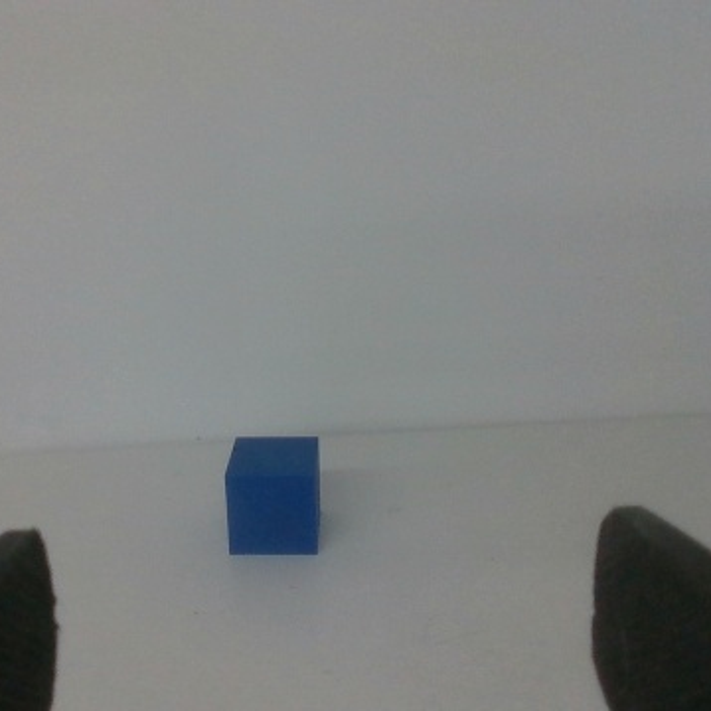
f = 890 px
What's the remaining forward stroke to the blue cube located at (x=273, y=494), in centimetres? About 34.0 centimetres, forward only.
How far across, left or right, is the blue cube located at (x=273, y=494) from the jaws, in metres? Looks like 0.019 metres left.
